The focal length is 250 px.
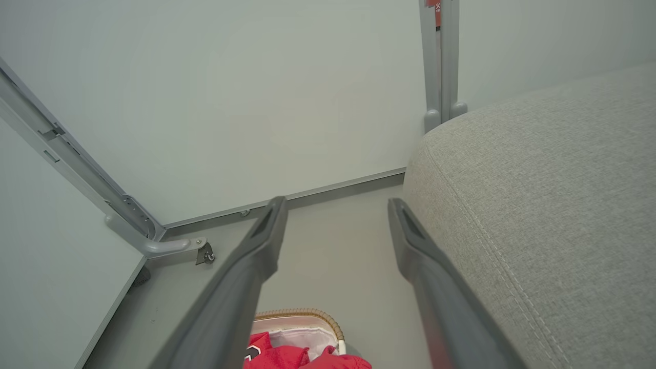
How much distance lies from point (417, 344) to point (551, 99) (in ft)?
1.468

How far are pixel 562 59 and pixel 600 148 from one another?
19.79 inches

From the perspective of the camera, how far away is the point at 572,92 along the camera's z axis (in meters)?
0.314

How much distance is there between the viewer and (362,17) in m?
0.514

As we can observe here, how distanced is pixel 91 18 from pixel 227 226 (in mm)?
657

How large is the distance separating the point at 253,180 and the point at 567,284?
28.10 inches

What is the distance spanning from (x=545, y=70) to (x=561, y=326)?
652mm

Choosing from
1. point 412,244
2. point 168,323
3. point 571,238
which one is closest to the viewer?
point 412,244

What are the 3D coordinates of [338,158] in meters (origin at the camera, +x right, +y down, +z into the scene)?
(0.033, -0.072, 0.718)

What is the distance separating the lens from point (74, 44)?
0.527m

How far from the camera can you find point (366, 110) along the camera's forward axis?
0.635m

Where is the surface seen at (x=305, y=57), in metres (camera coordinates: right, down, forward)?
(-0.047, -0.283, 0.559)

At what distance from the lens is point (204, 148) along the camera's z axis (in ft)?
2.280

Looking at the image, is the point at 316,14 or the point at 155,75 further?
the point at 155,75

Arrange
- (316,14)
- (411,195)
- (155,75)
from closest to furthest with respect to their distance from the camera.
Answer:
(411,195) → (316,14) → (155,75)

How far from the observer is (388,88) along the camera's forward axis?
60.0 cm

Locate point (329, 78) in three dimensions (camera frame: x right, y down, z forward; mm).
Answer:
(5, -245, 587)

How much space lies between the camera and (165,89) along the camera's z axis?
1.956 ft

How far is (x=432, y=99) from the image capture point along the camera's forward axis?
24.25 inches

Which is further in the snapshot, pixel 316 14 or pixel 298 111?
pixel 298 111

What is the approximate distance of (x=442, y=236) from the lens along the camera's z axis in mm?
289

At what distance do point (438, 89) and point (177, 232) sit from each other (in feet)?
3.236

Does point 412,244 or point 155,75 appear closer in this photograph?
point 412,244
